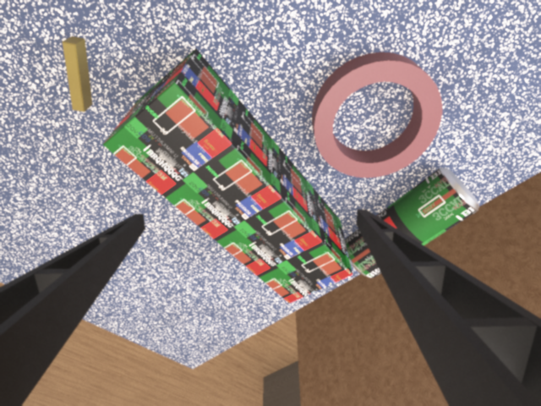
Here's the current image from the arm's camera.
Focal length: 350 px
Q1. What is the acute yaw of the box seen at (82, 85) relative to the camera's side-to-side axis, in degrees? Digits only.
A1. 79

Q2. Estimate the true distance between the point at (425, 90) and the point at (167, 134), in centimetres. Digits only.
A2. 20.6

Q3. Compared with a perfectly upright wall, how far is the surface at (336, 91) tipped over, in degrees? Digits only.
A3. 90

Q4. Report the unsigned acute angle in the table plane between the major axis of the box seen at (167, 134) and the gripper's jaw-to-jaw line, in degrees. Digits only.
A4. 54

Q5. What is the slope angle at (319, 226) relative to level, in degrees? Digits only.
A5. 90

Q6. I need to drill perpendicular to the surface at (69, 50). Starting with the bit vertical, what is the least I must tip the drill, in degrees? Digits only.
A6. 0

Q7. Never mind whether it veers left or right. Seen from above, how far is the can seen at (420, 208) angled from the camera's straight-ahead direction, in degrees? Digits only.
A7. 40

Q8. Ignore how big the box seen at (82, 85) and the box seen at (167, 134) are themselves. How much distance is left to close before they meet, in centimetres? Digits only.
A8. 3.9

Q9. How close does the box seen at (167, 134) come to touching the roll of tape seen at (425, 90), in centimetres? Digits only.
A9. 3.3

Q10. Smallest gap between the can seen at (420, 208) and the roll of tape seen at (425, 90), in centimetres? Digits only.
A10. 3.0

